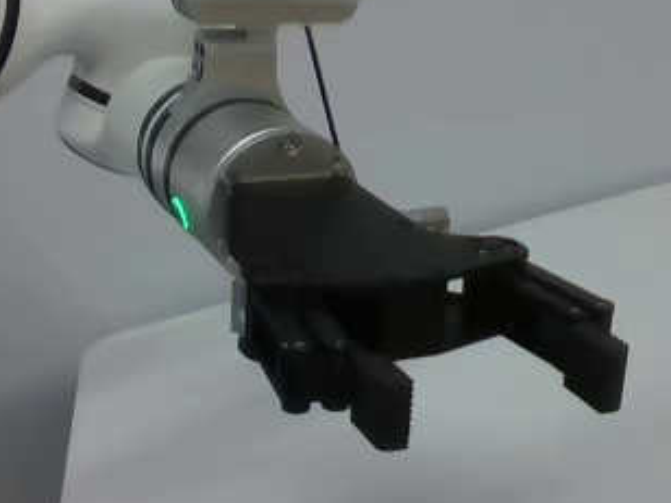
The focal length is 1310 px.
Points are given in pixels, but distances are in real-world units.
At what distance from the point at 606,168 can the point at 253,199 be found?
1.697 ft

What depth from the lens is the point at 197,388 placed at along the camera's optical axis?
2.426 feet

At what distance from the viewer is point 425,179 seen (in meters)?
0.905

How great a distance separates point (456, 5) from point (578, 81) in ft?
0.332

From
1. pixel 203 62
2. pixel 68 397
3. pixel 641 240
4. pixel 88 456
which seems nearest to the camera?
pixel 203 62

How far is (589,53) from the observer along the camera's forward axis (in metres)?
0.892

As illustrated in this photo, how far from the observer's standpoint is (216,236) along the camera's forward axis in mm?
452

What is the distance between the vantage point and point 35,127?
85.0cm

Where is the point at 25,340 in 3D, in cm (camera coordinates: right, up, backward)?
(-20.4, -5.8, -88.3)

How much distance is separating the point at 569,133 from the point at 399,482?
0.397 metres

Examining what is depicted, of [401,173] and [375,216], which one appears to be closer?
[375,216]

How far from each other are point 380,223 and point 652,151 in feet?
1.740

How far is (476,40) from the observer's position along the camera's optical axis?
88.2 centimetres

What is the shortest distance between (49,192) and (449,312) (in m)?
0.504

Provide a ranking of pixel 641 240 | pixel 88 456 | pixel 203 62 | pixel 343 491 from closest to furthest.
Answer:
pixel 203 62
pixel 343 491
pixel 88 456
pixel 641 240

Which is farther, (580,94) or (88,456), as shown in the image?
(580,94)

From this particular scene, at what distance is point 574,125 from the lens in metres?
0.904

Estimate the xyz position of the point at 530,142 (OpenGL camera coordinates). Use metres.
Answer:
(0.135, 0.075, -0.905)

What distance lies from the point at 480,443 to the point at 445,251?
0.205 meters

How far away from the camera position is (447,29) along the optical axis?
87.8 cm

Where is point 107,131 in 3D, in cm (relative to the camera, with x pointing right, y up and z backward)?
(-9.2, 4.8, -53.5)

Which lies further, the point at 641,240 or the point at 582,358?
the point at 641,240

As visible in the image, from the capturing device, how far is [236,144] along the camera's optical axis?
46.3 centimetres
